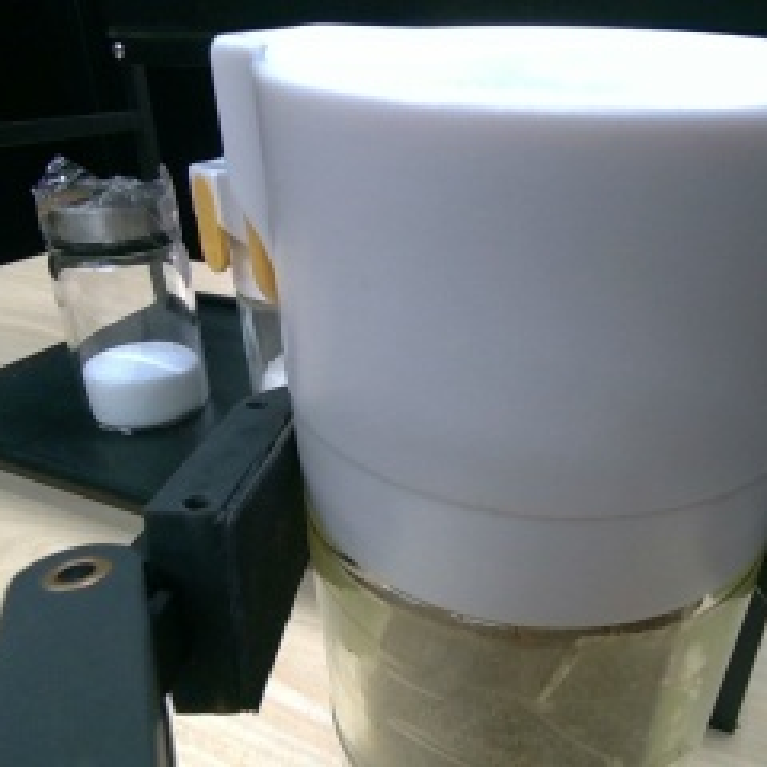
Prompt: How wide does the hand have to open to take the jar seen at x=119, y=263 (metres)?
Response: approx. 0.055 metres

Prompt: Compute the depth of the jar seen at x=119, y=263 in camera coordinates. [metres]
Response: approx. 0.294 metres

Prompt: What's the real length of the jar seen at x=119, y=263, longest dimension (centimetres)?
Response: approx. 11.0 centimetres

